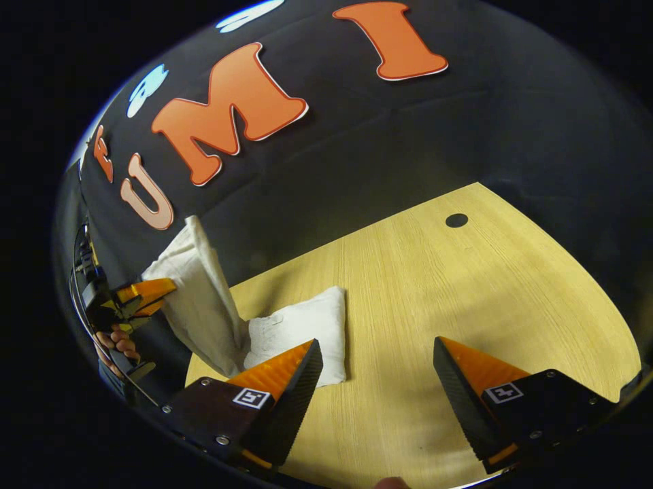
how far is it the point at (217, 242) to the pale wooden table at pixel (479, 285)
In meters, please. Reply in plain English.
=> From the point at (217, 242) to the pale wooden table at pixel (479, 285) it is 0.71 m.
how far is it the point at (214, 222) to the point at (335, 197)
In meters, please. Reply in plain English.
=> From the point at (214, 222) to the point at (335, 197) it is 0.37 m.
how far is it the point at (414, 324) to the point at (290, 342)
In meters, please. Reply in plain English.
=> From the point at (414, 324) to the point at (290, 342) it is 0.25 m.
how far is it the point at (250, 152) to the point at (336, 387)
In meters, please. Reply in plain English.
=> From the point at (250, 152) to the point at (336, 387) it is 0.54 m.
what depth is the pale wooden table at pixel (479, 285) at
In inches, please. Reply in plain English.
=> From the viewpoint of this photo, the pale wooden table at pixel (479, 285) is 11 in away.
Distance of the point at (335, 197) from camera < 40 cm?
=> no
